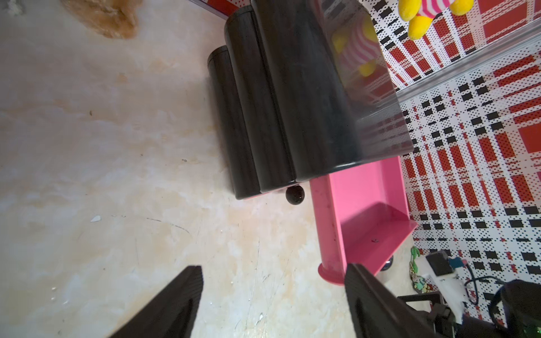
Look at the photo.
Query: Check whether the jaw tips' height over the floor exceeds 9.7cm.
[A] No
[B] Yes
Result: [B] Yes
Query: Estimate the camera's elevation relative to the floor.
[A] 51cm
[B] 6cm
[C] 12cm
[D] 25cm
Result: [D] 25cm
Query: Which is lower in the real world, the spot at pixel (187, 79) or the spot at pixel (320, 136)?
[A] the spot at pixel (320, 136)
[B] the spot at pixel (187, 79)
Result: [B] the spot at pixel (187, 79)
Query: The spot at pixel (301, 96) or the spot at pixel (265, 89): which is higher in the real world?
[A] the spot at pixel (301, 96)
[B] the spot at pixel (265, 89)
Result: [A] the spot at pixel (301, 96)
